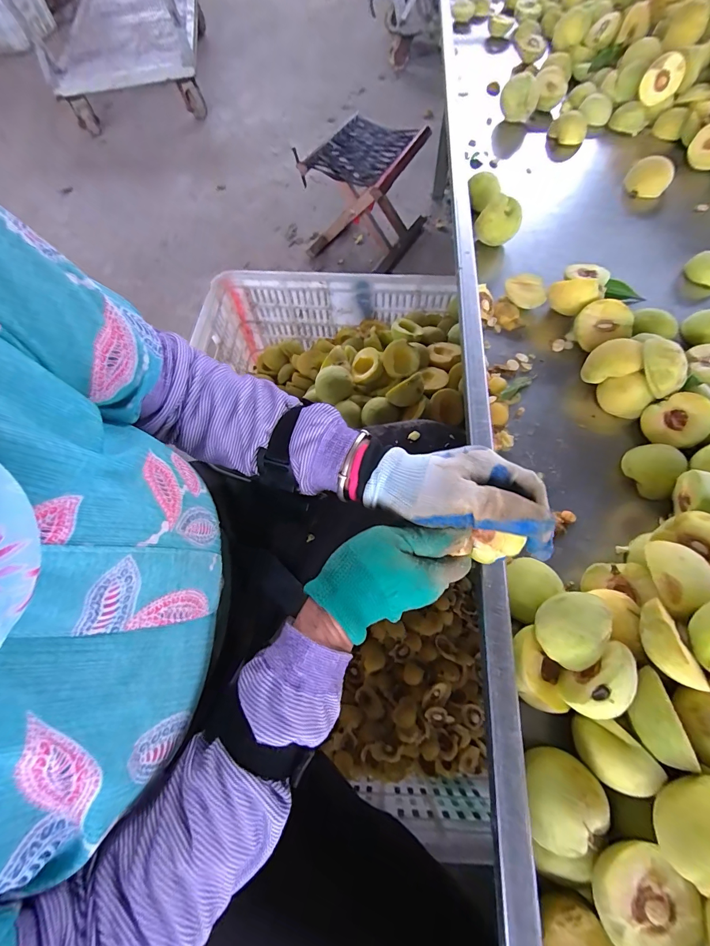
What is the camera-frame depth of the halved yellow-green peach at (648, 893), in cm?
23.3
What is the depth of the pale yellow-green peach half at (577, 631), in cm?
27.5
